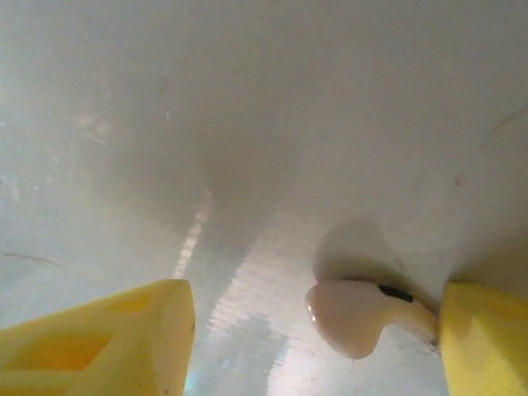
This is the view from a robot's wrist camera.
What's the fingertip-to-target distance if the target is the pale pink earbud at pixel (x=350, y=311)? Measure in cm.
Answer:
That's about 1.1 centimeters.
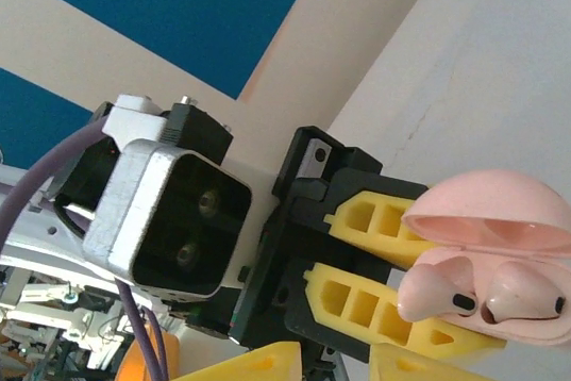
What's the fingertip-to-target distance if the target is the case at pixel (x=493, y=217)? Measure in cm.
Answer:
That's about 4.9 centimeters.
